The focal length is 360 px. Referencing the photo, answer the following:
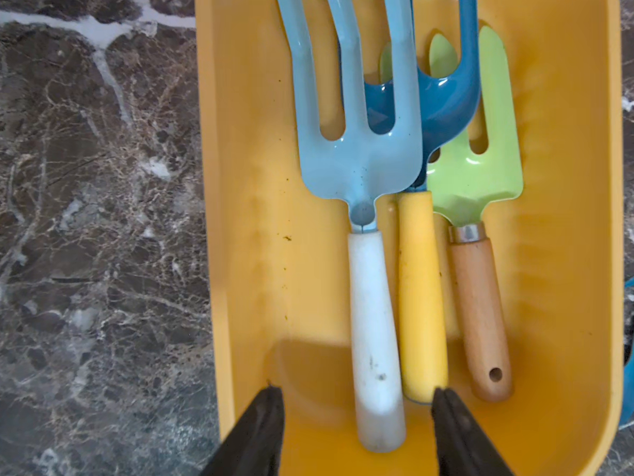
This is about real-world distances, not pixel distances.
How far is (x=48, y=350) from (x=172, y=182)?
9.8 cm

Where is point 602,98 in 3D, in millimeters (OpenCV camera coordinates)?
(117, -53, 129)

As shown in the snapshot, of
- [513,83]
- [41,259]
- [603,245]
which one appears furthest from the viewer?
[41,259]

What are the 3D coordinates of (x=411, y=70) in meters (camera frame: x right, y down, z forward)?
(0.046, -0.076, 0.163)

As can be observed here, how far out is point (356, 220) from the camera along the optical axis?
0.178 m

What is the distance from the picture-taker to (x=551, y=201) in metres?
0.162

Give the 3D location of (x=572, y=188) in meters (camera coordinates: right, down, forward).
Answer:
(0.117, -0.021, 0.149)

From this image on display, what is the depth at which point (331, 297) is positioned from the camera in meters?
0.202

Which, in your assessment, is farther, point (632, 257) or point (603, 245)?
point (632, 257)

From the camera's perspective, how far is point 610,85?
12.6 cm

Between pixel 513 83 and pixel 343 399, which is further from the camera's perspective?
pixel 343 399

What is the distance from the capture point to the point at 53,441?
0.681 feet

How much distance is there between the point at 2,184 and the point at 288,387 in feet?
0.554

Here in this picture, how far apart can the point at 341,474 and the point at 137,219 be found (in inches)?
6.04

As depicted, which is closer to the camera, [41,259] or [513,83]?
[513,83]

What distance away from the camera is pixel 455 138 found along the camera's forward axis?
0.179 metres

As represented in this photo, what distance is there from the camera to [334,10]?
0.164 m

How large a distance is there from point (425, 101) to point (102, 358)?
203 mm

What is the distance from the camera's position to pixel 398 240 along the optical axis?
19.3 centimetres

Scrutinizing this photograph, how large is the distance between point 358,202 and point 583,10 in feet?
0.407

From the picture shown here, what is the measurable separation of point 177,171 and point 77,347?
9.7 centimetres

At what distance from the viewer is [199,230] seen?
0.197 meters

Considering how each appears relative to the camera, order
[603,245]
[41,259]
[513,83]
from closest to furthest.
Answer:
[603,245], [513,83], [41,259]
